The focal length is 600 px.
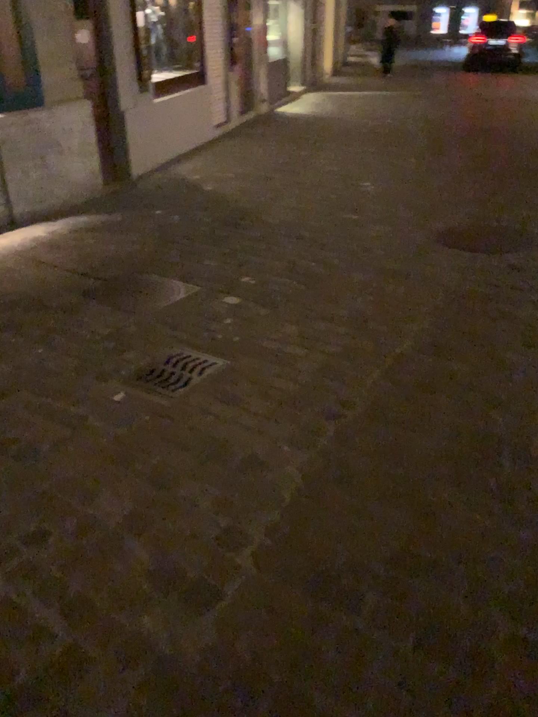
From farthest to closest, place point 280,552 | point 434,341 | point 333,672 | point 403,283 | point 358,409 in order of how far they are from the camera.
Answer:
1. point 403,283
2. point 434,341
3. point 358,409
4. point 280,552
5. point 333,672

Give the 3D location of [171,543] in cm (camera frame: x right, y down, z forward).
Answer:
(-28, 56, 174)

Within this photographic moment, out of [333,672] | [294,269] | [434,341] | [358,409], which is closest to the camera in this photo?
[333,672]

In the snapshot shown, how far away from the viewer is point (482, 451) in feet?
6.93

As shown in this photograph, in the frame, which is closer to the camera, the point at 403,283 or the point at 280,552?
the point at 280,552

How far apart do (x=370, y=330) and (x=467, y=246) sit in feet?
5.24

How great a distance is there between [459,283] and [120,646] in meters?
2.84

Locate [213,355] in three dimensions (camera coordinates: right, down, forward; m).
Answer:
(-0.26, 0.02, 2.81)

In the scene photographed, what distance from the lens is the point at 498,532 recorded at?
1.77 metres

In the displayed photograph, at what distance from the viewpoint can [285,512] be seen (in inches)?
73.3

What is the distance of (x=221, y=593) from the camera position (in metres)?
1.59

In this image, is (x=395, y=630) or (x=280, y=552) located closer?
(x=395, y=630)

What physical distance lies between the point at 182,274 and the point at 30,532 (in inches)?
87.2

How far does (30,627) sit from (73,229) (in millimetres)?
3506

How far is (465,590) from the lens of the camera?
158 cm

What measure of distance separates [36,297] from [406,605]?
8.81ft

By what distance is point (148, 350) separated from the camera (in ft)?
9.43

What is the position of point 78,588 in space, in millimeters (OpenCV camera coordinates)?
(-506, 634, 1601)

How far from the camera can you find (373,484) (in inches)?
77.8

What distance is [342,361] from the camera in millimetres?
2730

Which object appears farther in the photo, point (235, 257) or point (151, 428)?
point (235, 257)

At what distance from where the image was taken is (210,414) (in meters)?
2.37

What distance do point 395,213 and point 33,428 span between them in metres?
3.64
